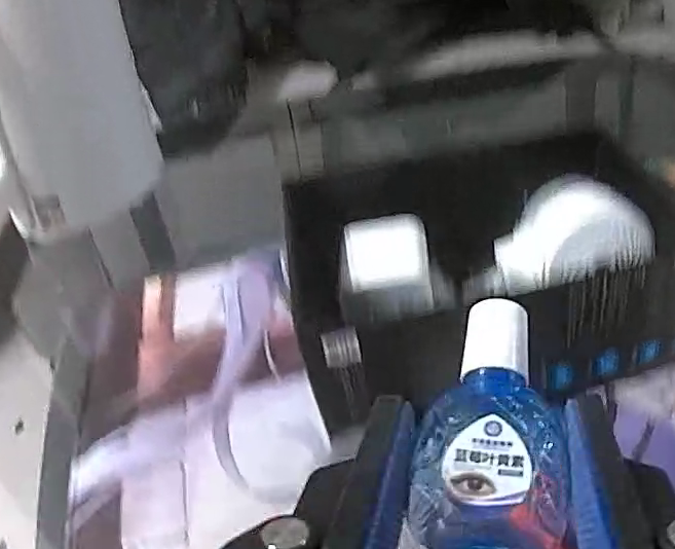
[request] What's the depth of the spot at pixel (621, 344) in this frame in millimetres? Answer in a sentence.
[reply] The distance from the camera to the spot at pixel (621, 344) is 246 mm.
[request] How far is the spot at pixel (73, 260) away from the spot at pixel (344, 473) in millimetres? Answer in a sentence.
[reply] The straight-line distance between the spot at pixel (73, 260) and the spot at pixel (344, 473) is 397 mm.
[request] I'm wondering how far the spot at pixel (594, 244) is from the spot at pixel (441, 183). Give it in millimetres. Answer in a sentence.
[reply] Going straight from the spot at pixel (441, 183) to the spot at pixel (594, 244) covers 90 mm.
[request] Depth-wise, which is further back, the spot at pixel (82, 261) or the spot at pixel (373, 97)? Answer in a sentence.
[reply] Measured from the camera, the farther of the spot at pixel (82, 261) and the spot at pixel (373, 97) is the spot at pixel (373, 97).
